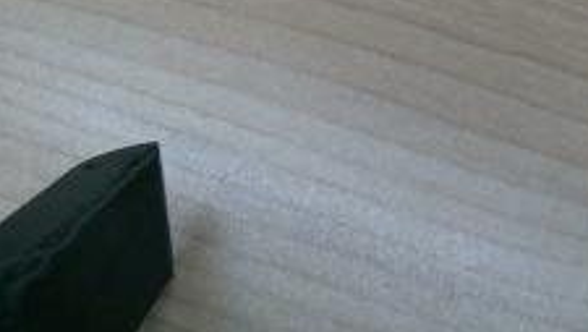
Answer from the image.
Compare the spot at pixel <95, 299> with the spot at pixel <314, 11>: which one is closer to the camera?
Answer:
spot at pixel <95, 299>
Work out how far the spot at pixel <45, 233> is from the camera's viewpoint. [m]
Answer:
0.067
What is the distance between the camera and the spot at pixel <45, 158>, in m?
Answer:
0.120
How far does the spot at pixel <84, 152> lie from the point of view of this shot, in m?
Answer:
0.120
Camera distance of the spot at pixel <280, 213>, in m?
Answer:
0.109
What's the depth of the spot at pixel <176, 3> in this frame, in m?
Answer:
0.129
